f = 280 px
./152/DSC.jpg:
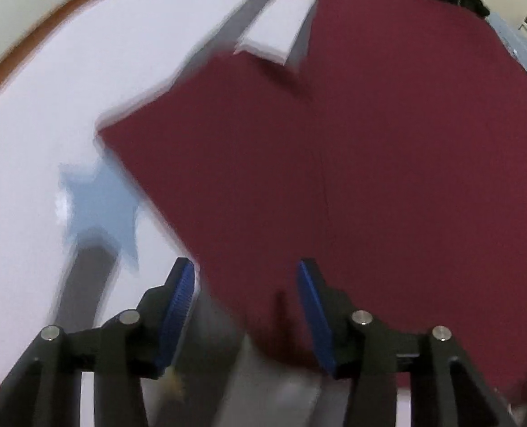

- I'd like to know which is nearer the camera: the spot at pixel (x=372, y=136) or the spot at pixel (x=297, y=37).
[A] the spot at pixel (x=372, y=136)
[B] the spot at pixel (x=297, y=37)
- A
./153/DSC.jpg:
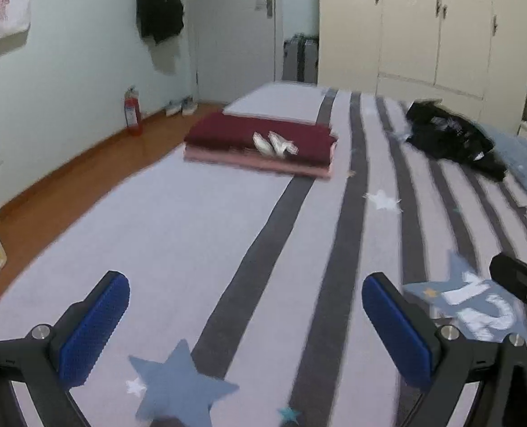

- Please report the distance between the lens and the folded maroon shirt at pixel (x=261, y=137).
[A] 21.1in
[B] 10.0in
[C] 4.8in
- A
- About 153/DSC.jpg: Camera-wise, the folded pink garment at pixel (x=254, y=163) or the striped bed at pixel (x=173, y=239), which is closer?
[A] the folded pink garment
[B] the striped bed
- B
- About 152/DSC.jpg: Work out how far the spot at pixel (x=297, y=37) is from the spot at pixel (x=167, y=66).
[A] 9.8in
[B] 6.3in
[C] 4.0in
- B
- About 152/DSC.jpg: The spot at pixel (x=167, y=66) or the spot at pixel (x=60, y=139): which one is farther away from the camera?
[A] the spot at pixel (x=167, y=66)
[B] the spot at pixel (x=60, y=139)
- A
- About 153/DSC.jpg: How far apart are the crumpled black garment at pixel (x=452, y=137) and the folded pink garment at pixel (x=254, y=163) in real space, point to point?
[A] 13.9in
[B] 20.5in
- B
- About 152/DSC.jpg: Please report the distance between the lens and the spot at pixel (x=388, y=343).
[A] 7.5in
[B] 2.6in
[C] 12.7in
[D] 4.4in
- B
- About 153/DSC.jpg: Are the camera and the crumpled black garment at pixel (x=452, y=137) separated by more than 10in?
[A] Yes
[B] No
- A
